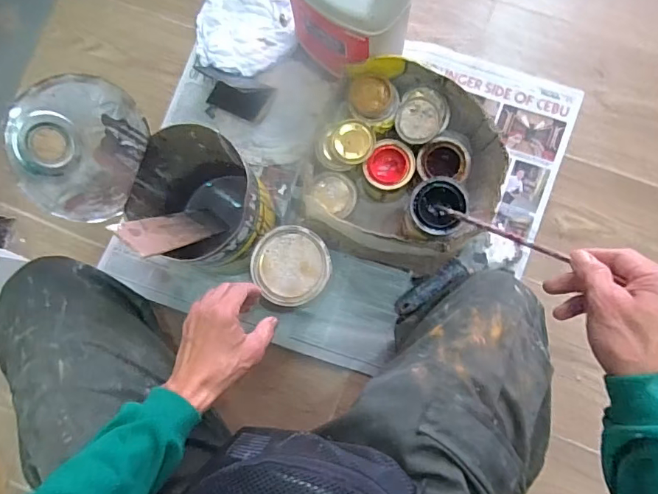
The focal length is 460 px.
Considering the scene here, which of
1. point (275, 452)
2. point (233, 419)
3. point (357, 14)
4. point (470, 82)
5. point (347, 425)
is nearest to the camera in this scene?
point (275, 452)

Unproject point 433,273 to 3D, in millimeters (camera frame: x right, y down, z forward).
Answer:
(160, 42, 716)

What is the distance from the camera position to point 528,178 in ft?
2.432

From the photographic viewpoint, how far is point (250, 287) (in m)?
0.491

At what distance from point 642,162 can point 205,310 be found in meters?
0.705

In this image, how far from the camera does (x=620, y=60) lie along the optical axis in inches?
29.90

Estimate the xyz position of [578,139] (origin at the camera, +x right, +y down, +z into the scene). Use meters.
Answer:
(0.393, -0.168, 0.758)

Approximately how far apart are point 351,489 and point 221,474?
117 mm

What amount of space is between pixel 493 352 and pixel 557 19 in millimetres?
578

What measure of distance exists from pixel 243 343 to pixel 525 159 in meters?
0.544

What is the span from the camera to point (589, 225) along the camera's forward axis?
720 millimetres

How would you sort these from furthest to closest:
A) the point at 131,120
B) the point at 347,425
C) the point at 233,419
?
the point at 233,419
the point at 131,120
the point at 347,425

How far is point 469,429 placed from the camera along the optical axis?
0.459 m

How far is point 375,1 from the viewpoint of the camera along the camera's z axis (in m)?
0.587

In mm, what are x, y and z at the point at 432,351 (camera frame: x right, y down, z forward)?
(122, 124, 546)

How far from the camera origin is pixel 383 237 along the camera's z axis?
24.47 inches

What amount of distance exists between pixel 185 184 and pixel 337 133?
0.239 meters

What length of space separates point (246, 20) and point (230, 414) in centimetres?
65.1

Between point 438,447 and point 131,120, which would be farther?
point 131,120

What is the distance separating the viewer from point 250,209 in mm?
578

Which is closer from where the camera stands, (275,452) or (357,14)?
(275,452)

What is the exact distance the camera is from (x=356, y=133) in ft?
2.196

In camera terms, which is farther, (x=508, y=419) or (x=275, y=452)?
(x=508, y=419)
